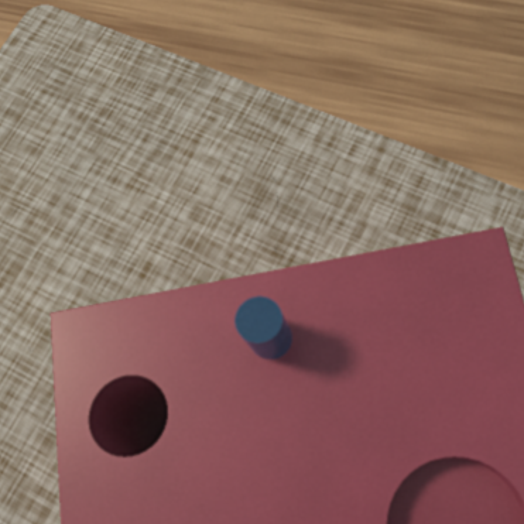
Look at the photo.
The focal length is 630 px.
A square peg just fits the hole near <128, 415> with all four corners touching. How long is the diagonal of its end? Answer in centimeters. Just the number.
2.6
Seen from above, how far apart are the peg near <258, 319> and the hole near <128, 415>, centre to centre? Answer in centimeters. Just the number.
5.1
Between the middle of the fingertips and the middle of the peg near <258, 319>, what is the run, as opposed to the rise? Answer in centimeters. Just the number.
6.2
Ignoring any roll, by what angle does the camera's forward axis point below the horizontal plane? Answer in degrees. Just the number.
67
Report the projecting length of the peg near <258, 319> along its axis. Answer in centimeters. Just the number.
2.3
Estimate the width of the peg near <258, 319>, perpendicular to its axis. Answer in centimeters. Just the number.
1.4
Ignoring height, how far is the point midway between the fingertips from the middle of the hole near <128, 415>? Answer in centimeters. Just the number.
7.4
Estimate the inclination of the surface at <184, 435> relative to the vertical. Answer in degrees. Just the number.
90
